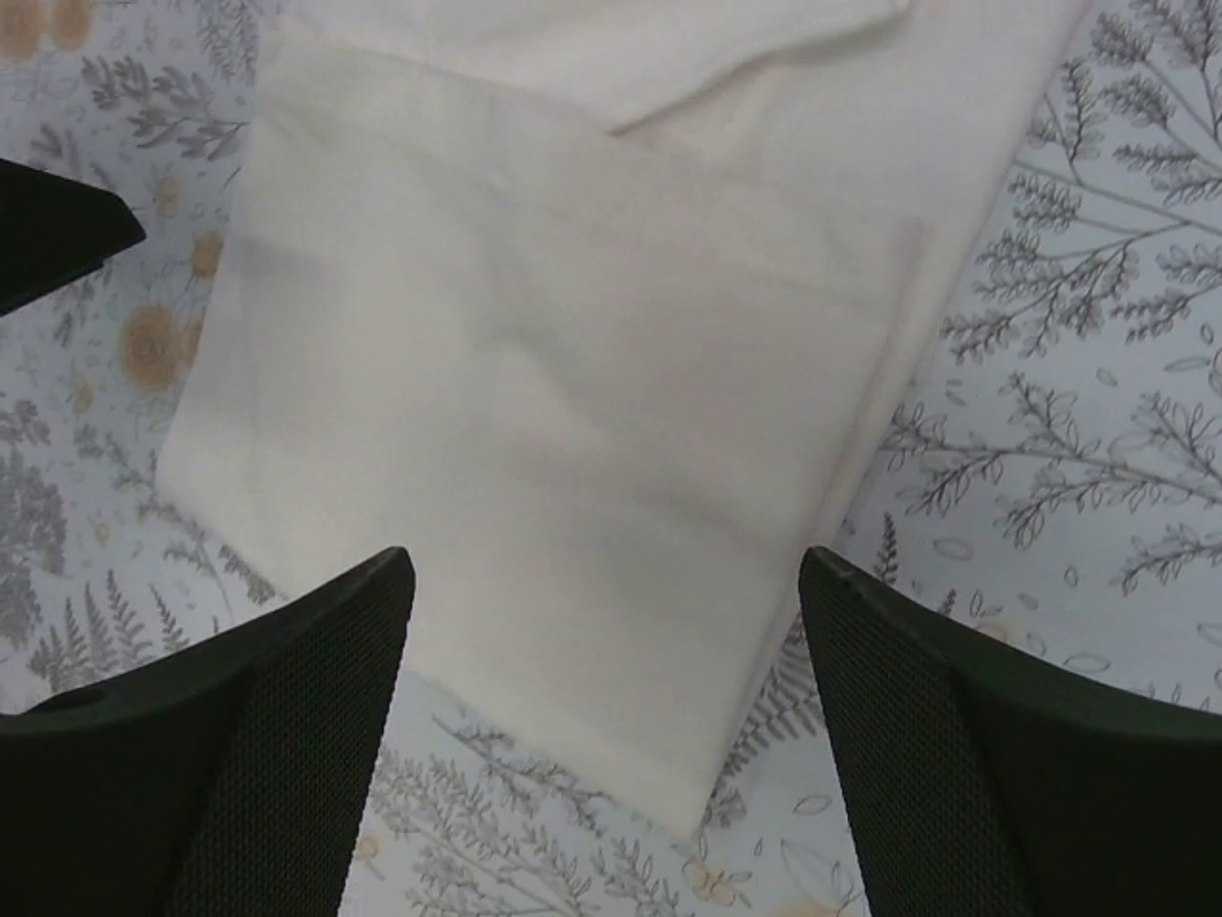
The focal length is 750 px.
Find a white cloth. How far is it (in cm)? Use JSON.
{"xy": [537, 352], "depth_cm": 26.1}
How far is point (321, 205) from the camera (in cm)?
29.4
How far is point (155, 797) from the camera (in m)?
0.066
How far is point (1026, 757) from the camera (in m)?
0.067
